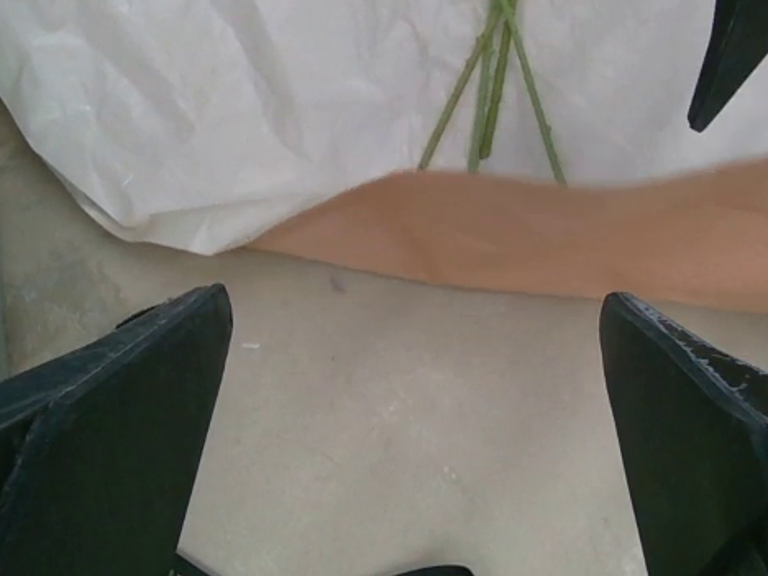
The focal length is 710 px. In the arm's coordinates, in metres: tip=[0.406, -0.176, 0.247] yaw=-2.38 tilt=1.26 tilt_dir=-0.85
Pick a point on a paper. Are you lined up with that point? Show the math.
Paper: pixel (215, 10)
Where the gripper would land if lowered vertically: (371, 419)
Error right in the picture ≈ -0.107 m
Error up in the picture ≈ 0.232 m
Picture right, in the arm's axes = (cos(yaw), sin(yaw)) = (cos(-2.38), sin(-2.38)) = (-0.724, -0.690)
Picture up, in the arm's axes = (-sin(yaw), cos(yaw)) = (0.690, -0.724)
Move = error right × picture right + error up × picture up = -0.107 × (-0.724, -0.690) + 0.232 × (0.690, -0.724) = (0.238, -0.094) m
New position = tip + move = (0.406, -0.176) + (0.238, -0.094) = (0.644, -0.270) m
Length of the move = √(0.238² + (-0.094)²) = 0.256 m
Lined up (within 0.02 m)? 0.256 ≥ 0.02, so no
